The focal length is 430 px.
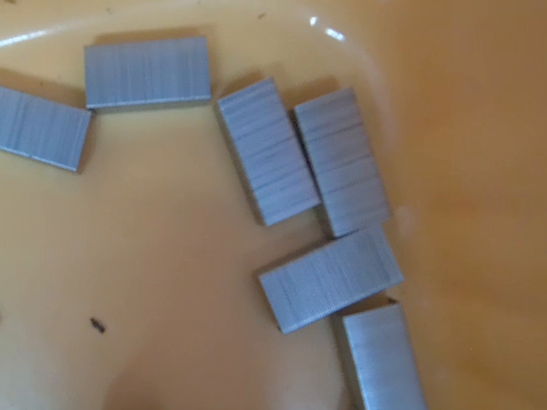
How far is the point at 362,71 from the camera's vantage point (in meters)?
0.100

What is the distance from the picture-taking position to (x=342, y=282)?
3.89 inches

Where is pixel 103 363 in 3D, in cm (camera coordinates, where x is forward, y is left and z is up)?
(9.1, 3.8, -3.4)

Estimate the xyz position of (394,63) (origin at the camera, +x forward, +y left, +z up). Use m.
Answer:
(0.099, -0.022, 0.027)

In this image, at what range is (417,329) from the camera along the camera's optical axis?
10.5 centimetres

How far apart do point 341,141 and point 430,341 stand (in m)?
0.043

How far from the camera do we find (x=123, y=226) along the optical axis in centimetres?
9.1

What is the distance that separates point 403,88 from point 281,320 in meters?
0.050

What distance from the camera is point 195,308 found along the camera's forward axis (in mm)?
96

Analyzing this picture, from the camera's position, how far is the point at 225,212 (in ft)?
0.318

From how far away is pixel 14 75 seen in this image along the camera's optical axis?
8.3cm

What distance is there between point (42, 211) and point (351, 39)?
0.075 meters

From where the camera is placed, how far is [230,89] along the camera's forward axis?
9.6 centimetres

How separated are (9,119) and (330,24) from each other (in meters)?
0.071

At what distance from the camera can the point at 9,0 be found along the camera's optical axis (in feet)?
0.255

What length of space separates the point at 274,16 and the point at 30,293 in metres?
0.078

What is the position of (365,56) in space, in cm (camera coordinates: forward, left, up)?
(10.0, -1.7, 2.9)

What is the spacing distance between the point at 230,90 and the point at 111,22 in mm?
29
